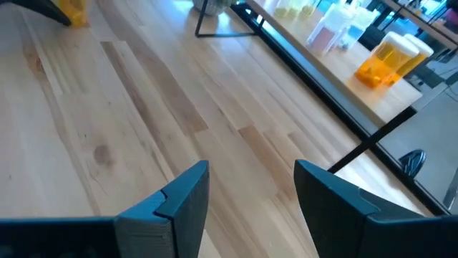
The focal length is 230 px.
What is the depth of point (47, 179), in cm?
23.8
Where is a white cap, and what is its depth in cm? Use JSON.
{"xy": [425, 49], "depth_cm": 32.2}
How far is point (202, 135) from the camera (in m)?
0.353
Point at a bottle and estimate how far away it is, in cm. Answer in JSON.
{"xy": [395, 51], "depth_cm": 30.7}
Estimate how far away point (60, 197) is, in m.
0.233
